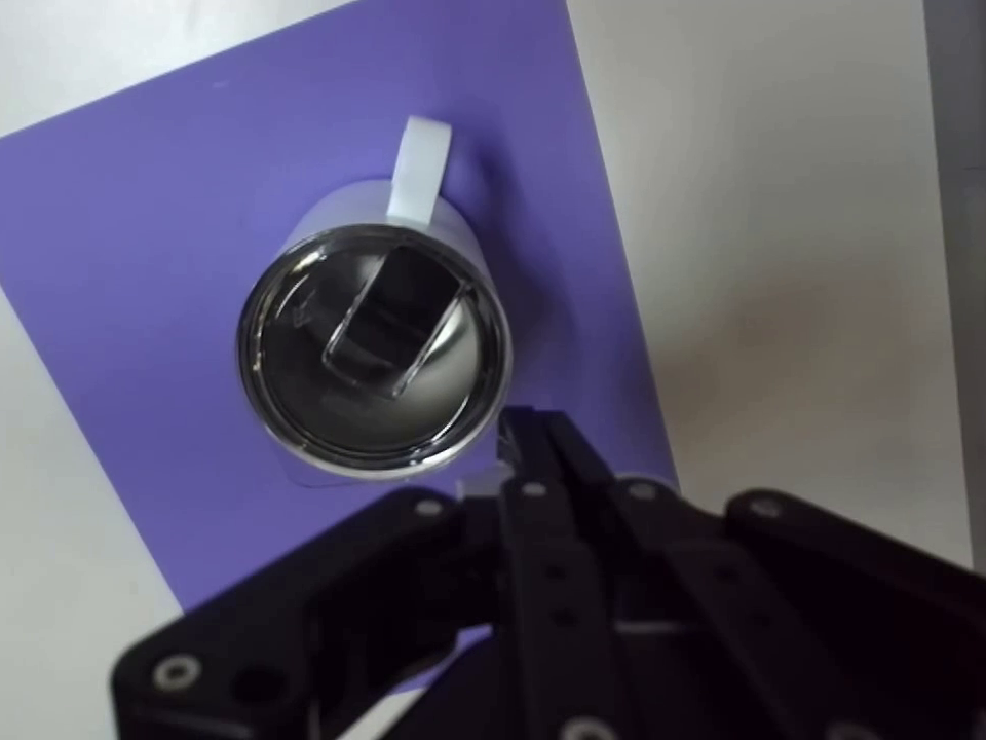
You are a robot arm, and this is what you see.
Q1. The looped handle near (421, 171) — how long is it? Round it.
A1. approx. 0.03 meters

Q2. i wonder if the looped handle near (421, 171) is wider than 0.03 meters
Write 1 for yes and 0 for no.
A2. 0

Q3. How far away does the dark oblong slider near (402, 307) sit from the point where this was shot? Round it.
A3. approx. 0.24 meters

